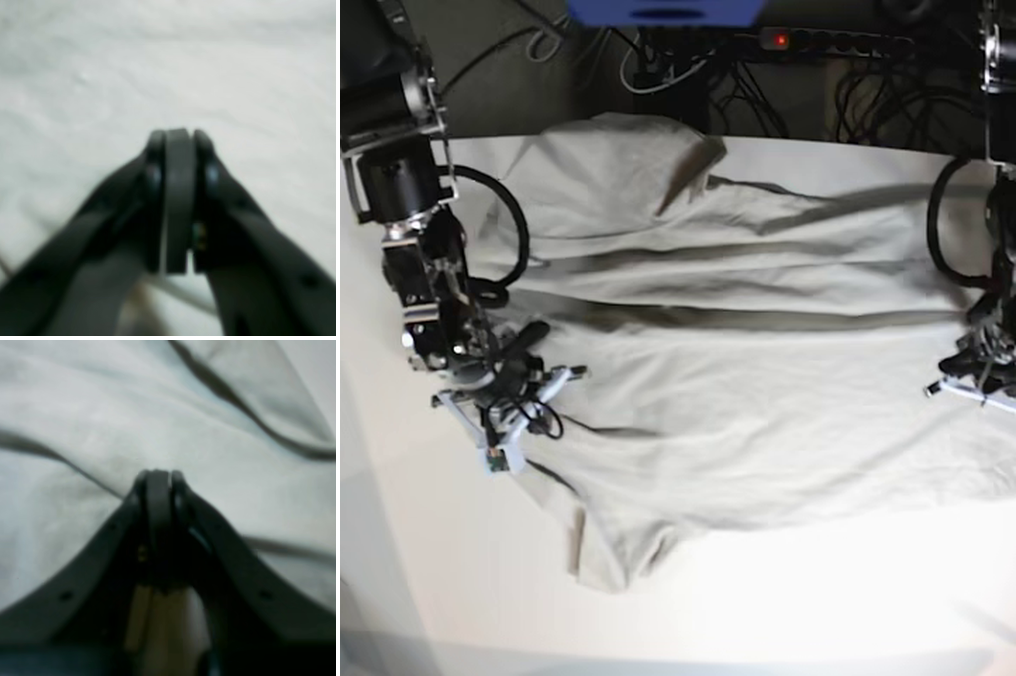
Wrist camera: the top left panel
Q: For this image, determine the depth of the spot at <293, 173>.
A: 15 centimetres
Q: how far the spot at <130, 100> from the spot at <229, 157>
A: 5 centimetres
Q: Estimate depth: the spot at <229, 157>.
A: 15 centimetres
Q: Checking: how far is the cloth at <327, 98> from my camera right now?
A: 16 centimetres
